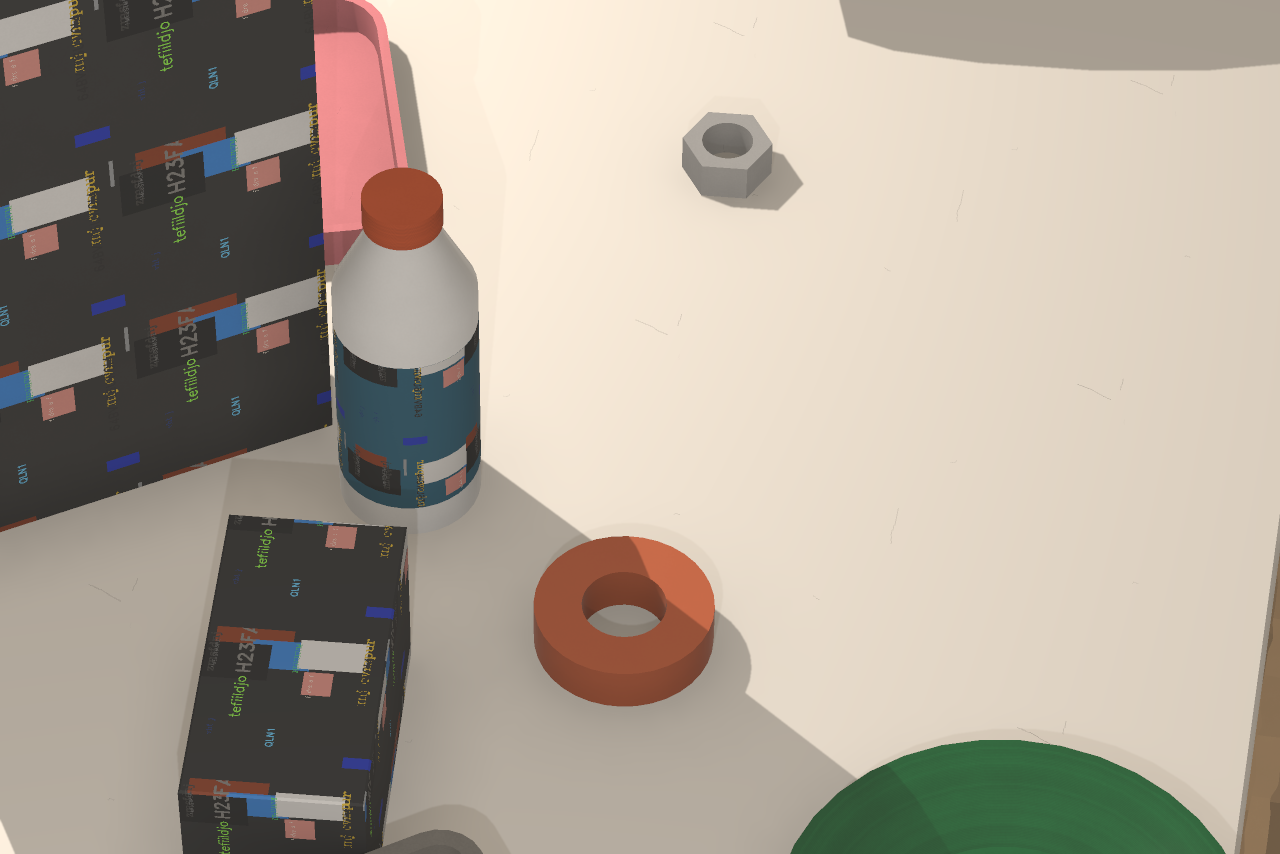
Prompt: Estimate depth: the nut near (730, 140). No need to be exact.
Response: 7 feet

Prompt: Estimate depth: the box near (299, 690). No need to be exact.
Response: 6 feet

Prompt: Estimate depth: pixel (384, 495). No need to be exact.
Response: 6 feet

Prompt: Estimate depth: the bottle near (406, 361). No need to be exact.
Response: 6 feet

